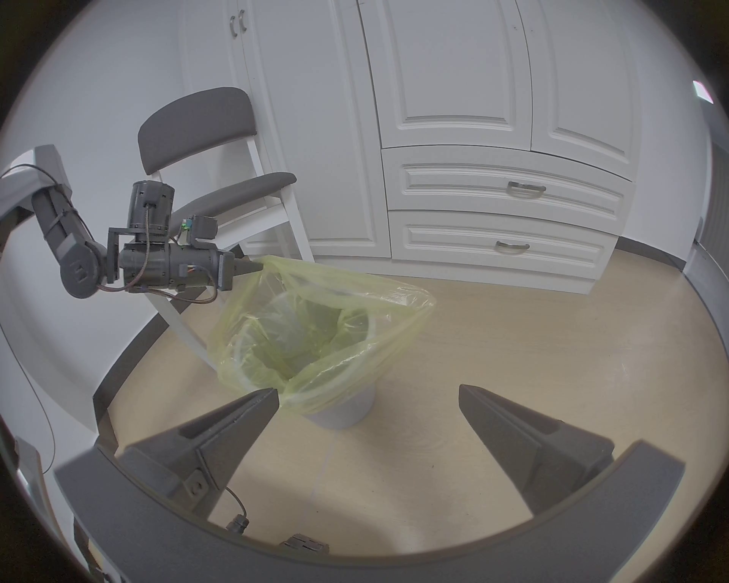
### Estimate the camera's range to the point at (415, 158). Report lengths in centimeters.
It's roughly 45.7 centimeters from the lens.

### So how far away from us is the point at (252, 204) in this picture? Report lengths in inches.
Around 12.8 inches.

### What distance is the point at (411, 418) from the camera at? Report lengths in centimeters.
It's roughly 36.7 centimeters from the lens.

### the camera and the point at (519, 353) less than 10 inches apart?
nope

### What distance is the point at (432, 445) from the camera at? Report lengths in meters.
About 0.316 meters.

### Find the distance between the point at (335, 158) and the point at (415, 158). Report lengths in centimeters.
About 23.8 centimeters, straight-line.

